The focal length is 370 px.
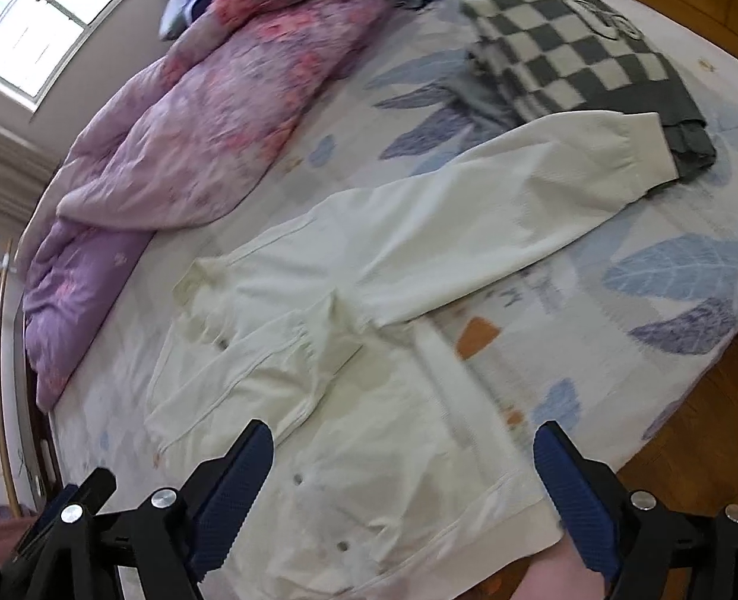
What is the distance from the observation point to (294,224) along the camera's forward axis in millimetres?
575

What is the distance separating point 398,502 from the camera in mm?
384

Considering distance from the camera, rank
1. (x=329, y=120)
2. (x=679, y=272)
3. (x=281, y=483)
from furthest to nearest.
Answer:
(x=329, y=120), (x=281, y=483), (x=679, y=272)

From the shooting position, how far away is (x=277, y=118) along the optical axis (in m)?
0.611

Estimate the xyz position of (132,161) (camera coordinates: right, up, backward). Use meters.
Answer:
(-0.556, 0.326, -0.672)

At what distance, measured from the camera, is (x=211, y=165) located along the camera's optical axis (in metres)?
0.633

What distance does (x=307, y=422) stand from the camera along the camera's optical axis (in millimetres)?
466

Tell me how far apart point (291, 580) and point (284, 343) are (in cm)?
35.0

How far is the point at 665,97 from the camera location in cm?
30.3

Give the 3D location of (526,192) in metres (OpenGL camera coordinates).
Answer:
(0.192, 0.136, -0.407)

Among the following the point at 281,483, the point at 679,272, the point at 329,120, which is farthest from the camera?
the point at 329,120

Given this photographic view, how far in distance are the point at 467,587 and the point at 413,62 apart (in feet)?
2.832

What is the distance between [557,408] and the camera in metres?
0.361

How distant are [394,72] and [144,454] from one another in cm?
90.9

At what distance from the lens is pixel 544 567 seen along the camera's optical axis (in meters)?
0.294

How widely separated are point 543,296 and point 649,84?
0.339m

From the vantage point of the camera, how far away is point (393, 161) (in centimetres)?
54.3

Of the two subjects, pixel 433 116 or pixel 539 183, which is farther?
pixel 433 116

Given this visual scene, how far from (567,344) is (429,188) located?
0.272 metres

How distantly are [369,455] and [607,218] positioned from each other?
0.425m

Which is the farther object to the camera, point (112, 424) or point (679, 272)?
point (112, 424)

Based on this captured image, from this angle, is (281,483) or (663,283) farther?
(281,483)

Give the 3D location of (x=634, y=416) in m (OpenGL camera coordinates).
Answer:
(0.306, -0.132, -0.321)
